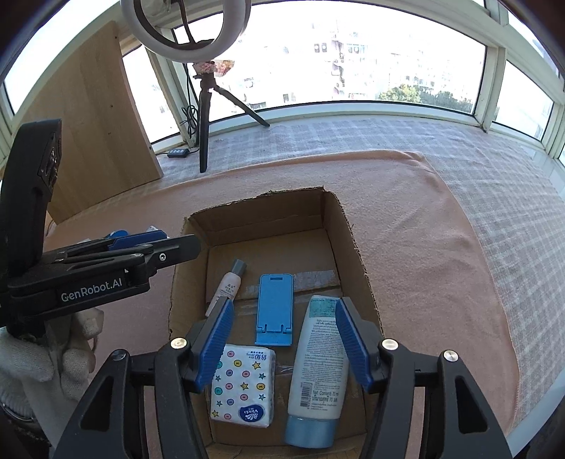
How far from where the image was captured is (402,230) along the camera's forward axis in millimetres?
260

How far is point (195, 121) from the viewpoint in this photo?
40.6cm

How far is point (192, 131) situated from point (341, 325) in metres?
0.513

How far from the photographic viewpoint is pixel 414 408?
0.476 ft

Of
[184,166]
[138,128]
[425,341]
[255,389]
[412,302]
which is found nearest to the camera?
[255,389]

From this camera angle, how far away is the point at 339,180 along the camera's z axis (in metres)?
0.324

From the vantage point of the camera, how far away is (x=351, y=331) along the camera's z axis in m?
0.087

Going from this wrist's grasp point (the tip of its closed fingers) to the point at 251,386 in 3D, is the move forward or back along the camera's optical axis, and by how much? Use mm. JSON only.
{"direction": "forward", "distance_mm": 28}

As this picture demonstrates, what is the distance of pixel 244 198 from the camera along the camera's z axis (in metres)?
0.333

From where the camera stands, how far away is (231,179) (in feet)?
1.192

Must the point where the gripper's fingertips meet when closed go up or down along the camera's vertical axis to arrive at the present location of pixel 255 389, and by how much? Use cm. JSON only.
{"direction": "down", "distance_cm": 8.5}

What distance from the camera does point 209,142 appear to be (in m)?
0.469

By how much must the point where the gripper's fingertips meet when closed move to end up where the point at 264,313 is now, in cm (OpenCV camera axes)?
(-2.1, 3.4, 8.9)

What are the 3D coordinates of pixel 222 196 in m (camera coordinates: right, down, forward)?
(-0.100, -0.080, 0.343)

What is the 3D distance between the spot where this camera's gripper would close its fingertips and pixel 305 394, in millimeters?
89

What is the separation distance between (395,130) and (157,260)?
1.715 ft

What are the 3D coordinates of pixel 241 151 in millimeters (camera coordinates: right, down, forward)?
(-88, -193, 417)

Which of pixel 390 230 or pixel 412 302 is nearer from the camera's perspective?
pixel 412 302

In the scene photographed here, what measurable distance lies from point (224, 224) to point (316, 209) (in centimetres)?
11.1

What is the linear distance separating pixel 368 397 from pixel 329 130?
47.5 cm

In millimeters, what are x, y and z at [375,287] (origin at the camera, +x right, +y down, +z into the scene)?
(103, 48, 226)

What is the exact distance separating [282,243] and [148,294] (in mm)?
204

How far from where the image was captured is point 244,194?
1.105 feet

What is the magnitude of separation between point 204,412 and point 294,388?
0.101m

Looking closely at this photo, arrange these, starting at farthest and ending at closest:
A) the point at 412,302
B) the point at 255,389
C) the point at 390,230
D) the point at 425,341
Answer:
the point at 390,230
the point at 412,302
the point at 425,341
the point at 255,389

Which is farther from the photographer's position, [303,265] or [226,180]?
[226,180]

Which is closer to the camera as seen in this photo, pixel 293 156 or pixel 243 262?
pixel 243 262
